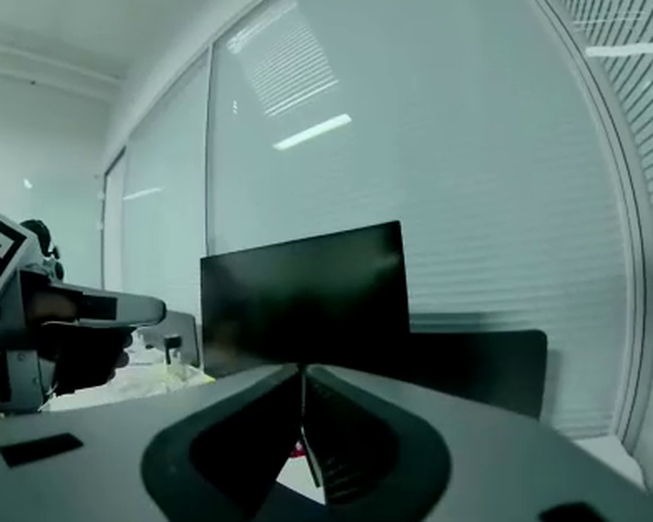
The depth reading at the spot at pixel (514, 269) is 17.9 in.
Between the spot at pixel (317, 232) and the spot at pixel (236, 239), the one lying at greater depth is the spot at pixel (236, 239).
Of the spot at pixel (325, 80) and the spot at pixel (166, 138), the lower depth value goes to the spot at pixel (325, 80).
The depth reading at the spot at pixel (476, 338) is 17.5 in.
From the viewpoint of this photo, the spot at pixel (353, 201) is 24.8 in away.
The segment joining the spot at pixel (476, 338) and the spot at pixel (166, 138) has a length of 66.3 in.
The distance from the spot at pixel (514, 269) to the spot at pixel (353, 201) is 15.7 in.
